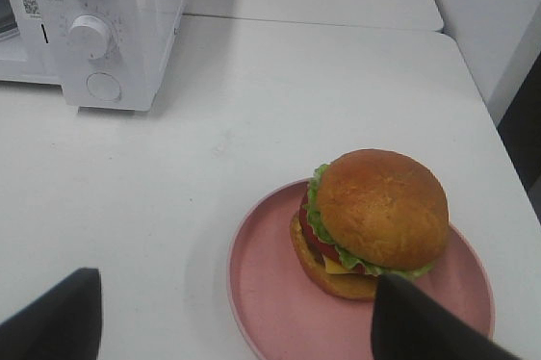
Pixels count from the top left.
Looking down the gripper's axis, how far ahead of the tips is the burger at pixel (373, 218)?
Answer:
20.1 cm
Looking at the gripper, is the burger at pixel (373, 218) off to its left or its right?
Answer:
right
